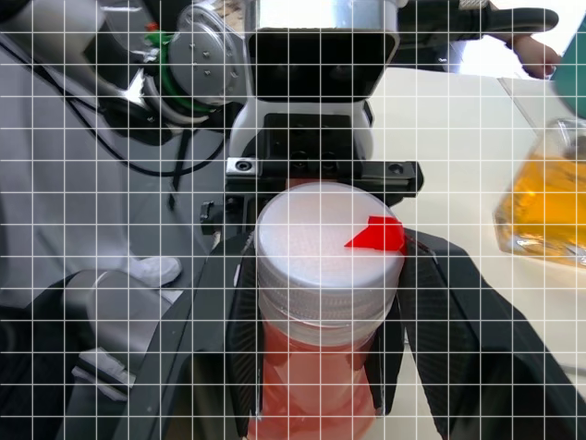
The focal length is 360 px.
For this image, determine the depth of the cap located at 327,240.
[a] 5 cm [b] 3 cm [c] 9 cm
c
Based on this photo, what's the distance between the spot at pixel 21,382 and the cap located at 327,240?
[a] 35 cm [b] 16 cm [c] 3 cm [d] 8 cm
a
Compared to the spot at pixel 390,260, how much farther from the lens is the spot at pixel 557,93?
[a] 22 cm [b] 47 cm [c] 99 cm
b
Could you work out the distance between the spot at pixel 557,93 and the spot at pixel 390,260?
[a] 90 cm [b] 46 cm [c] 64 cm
c
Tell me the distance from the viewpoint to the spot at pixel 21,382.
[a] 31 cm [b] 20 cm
a
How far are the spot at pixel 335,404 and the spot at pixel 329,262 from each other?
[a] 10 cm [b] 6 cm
b
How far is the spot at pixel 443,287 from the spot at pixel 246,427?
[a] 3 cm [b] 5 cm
b
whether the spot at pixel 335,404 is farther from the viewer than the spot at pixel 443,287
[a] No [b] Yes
b
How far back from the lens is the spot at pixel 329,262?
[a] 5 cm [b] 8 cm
b
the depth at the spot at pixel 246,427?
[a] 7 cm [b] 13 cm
a
